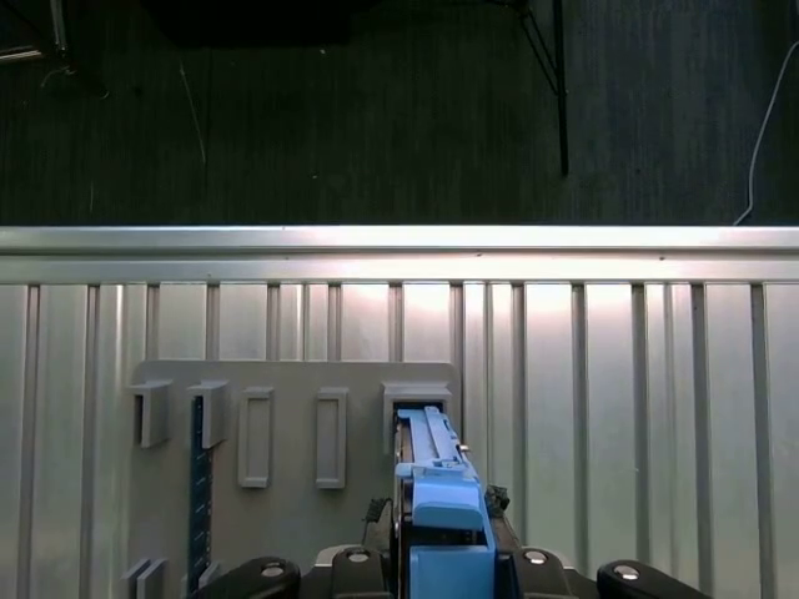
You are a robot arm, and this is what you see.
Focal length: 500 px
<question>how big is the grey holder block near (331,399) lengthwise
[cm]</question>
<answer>6.0cm.</answer>
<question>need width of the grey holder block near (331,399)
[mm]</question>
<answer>18mm.</answer>
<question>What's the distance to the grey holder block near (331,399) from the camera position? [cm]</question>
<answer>30.3cm.</answer>
